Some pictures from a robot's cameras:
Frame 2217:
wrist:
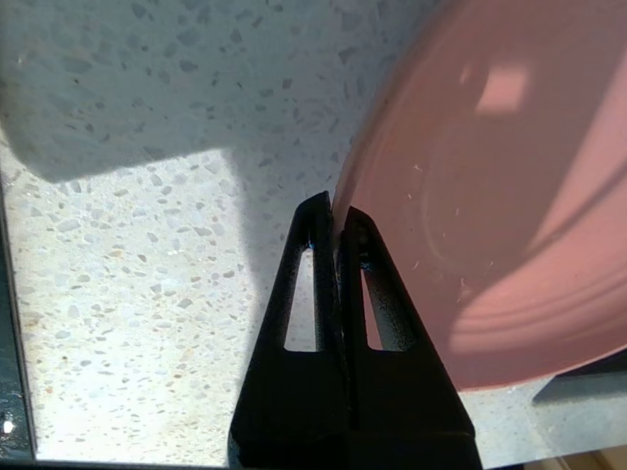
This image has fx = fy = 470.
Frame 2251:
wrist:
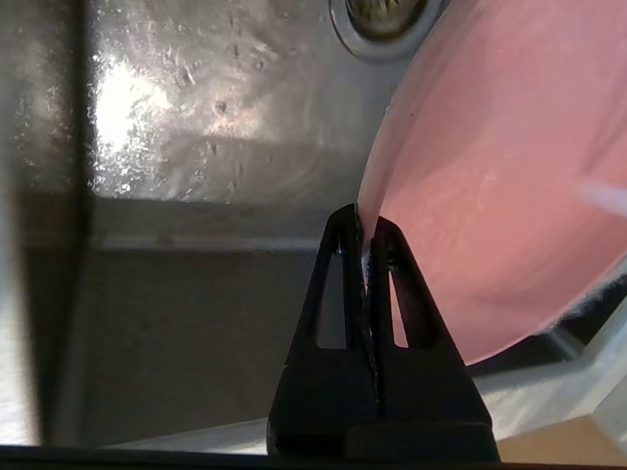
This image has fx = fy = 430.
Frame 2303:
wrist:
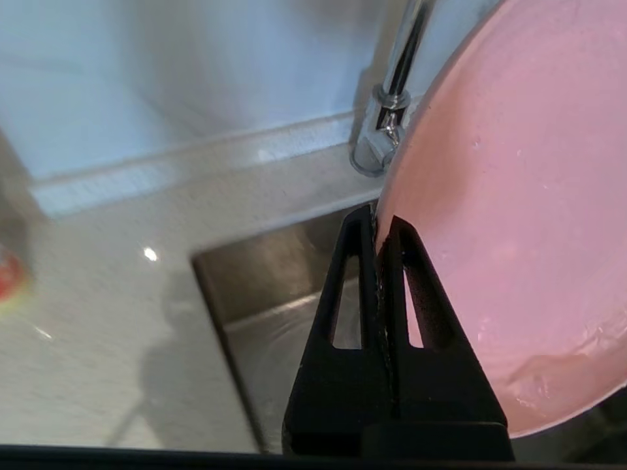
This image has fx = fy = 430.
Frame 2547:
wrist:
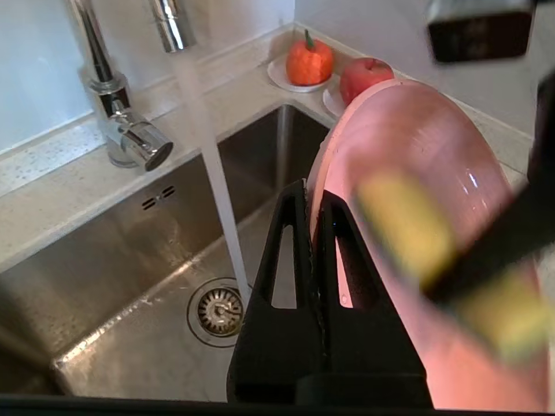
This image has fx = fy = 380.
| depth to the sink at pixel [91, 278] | 513 millimeters |
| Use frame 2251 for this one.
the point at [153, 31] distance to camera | 352 millimeters |
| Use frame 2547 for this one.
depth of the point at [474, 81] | 506 millimeters |
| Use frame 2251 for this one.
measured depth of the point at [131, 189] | 403 millimeters |
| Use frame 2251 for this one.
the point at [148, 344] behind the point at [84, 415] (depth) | 63 millimeters |
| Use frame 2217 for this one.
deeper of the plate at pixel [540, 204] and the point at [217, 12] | the plate at pixel [540, 204] |
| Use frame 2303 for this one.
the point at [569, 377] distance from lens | 192 millimeters |
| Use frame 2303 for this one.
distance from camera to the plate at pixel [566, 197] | 173 millimeters |
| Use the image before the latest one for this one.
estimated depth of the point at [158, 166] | 482 millimeters |
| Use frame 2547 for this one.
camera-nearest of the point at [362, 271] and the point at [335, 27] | the point at [362, 271] |
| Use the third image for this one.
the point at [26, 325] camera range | 398 millimeters |
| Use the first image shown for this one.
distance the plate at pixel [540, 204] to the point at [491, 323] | 56 millimeters |
